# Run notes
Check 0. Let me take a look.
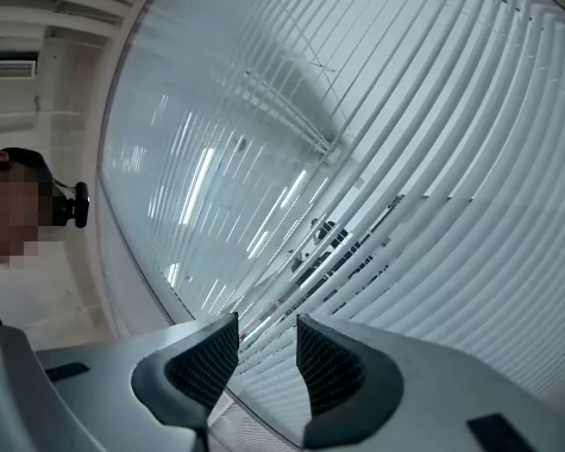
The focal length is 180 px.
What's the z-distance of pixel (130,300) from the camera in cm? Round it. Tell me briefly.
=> 72 centimetres.
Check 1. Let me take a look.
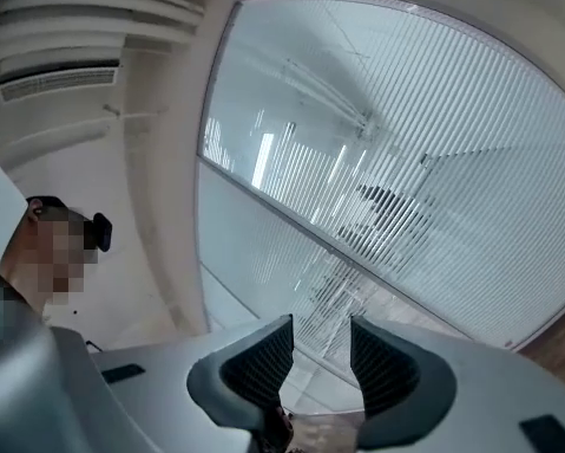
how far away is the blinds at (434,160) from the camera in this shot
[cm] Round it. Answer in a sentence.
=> The blinds at (434,160) sit about 41 centimetres away.
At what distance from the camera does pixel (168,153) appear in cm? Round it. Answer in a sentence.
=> I'd say 137 centimetres.
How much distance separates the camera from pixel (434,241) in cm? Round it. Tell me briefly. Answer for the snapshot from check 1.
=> Depth: 49 centimetres.
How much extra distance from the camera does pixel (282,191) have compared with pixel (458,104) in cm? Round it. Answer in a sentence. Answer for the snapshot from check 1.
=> Depth difference is 51 centimetres.
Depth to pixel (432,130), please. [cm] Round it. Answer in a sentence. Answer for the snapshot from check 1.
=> It's 38 centimetres away.
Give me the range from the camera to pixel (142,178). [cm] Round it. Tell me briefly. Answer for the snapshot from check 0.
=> 43 centimetres or so.
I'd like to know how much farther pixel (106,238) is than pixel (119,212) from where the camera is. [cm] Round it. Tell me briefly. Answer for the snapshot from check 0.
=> Just about 17 centimetres.
